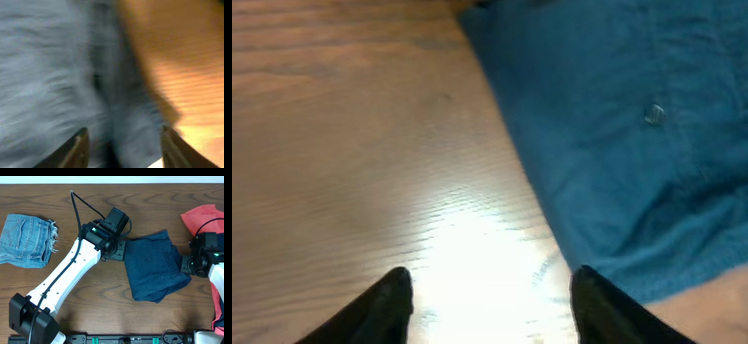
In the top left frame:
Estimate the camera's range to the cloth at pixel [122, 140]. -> 17.6 cm
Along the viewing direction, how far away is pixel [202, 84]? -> 15.1 cm
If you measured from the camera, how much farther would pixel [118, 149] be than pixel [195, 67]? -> 2.9 cm
